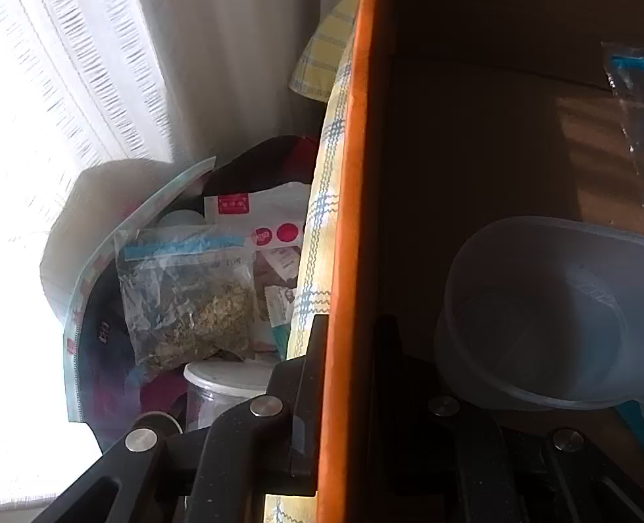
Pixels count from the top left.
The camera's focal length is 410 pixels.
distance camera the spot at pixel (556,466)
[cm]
5.4 cm
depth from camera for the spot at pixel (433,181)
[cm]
17.3 cm
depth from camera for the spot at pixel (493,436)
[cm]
6.3 cm
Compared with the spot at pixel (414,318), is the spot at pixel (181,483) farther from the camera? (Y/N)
N
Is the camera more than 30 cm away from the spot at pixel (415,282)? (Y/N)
N
